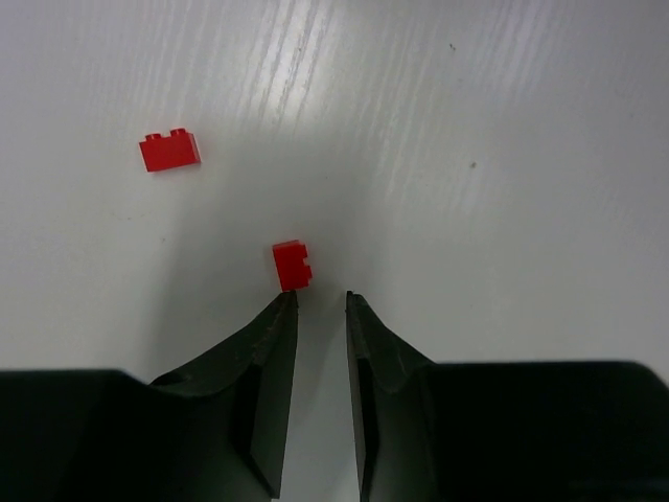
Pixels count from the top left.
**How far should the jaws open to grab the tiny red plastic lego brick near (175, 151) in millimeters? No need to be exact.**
Best guess: 10 millimetres.

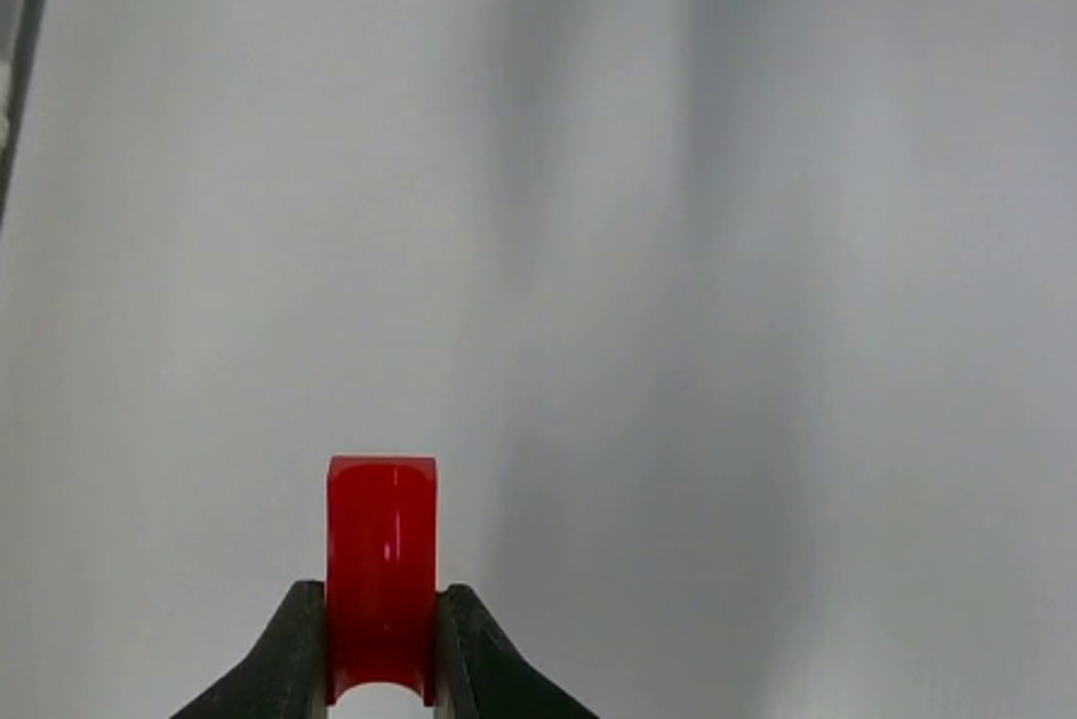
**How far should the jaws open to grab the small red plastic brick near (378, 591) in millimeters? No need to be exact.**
Best guess: 15 millimetres.

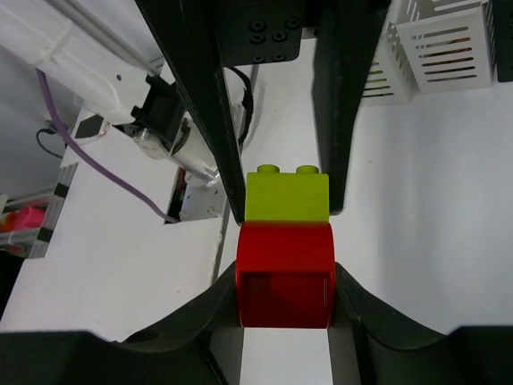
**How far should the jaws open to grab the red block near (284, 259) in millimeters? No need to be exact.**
Best guess: 31 millimetres.

